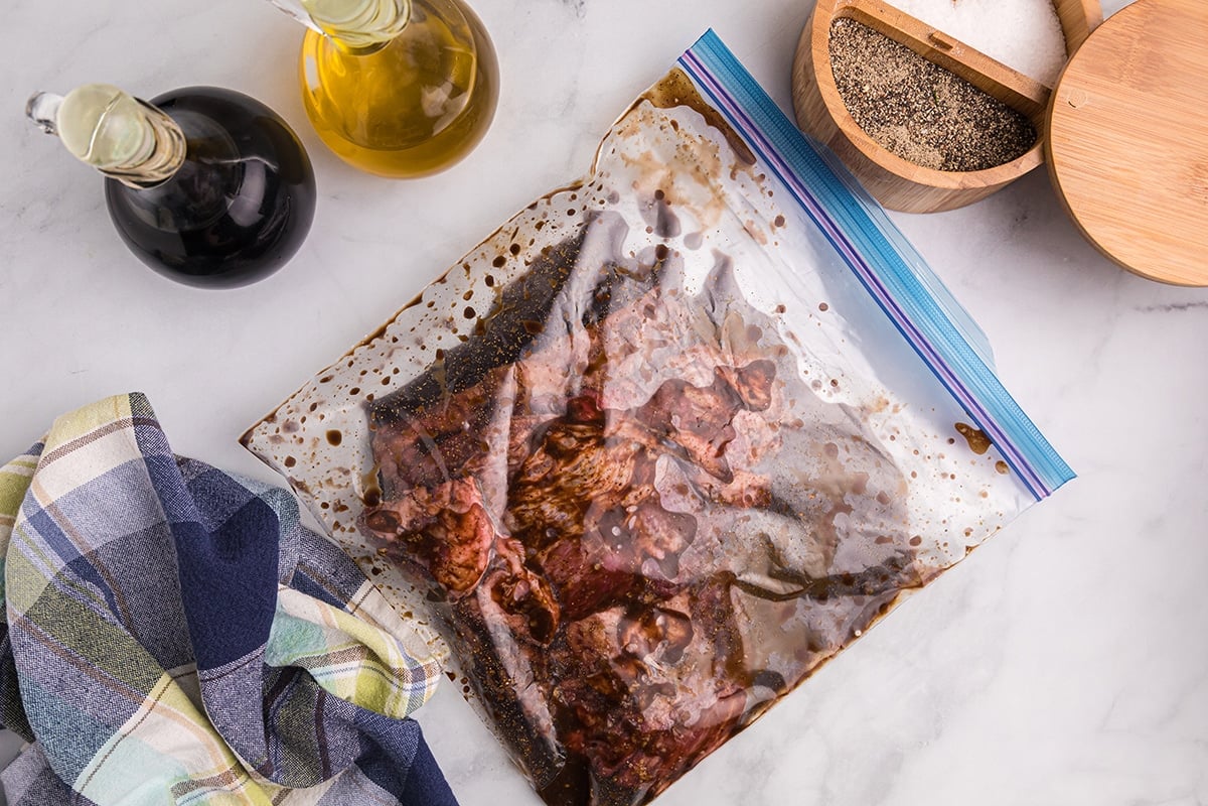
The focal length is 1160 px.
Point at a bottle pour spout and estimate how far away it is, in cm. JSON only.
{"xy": [113, 132], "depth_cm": 42.9}
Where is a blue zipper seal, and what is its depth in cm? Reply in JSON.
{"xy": [878, 262], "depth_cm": 57.3}
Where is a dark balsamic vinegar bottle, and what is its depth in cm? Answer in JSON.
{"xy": [192, 176], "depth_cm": 48.5}
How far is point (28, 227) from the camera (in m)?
0.59
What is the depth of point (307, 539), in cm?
58.2
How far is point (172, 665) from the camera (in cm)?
55.4
